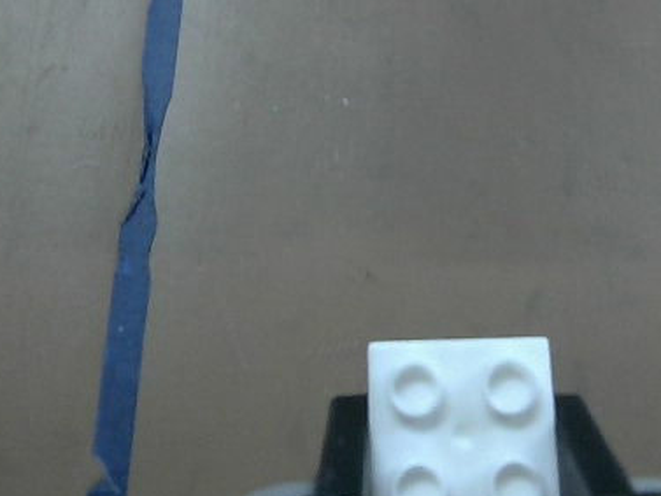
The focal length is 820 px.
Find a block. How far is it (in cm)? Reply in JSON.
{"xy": [461, 407], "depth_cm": 13.9}
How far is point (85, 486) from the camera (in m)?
0.210
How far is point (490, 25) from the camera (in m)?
0.264
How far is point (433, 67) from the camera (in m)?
0.257
